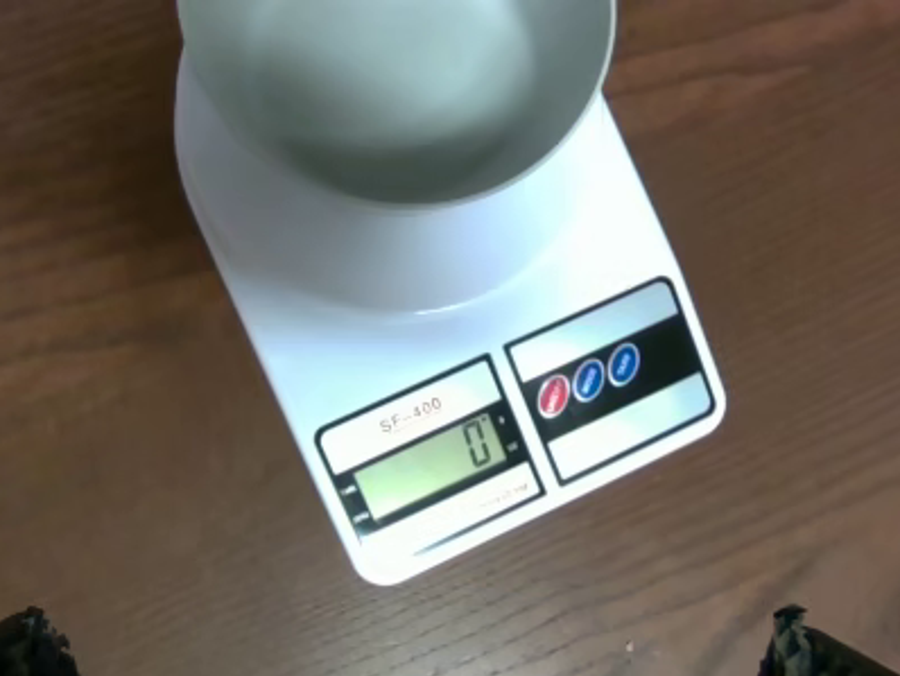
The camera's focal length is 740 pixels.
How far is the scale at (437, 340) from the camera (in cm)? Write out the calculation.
Actual size ~ 15.0 cm
Edge pixels: (252, 341), (634, 170)
Size in pixels = sqrt((634 - 252)**2 + (341 - 170)**2) = 419 px
Distance = focal length * actual size / size in pixels = 740 * 15.0 / 419 = 26.5 cm
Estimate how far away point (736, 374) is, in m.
0.292
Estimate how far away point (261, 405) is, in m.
0.270
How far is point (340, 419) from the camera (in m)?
0.252
